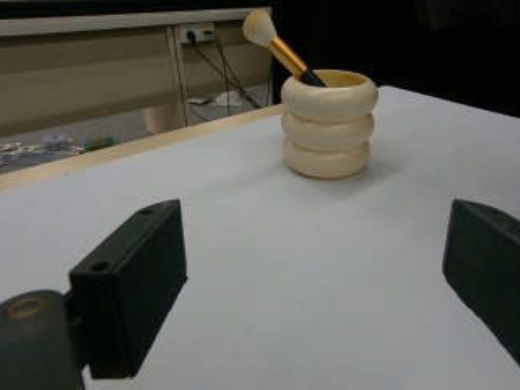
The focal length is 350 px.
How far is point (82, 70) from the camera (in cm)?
154.4
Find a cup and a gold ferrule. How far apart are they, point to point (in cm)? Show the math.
Cup: pixel (327, 119), depth: about 35.6 cm
Gold ferrule: pixel (281, 51), depth: about 37.3 cm
Gap across the image: about 8.9 cm
Depth gap = 37.3 - 35.6 = 1.7 cm
Distance = sqrt(gap across the image^2 + depth gap^2) = sqrt(8.9^2 + 1.7^2) = 9.1 cm
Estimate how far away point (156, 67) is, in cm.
174.7
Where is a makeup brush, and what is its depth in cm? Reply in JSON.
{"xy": [257, 28], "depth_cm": 36.1}
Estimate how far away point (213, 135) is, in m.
0.51
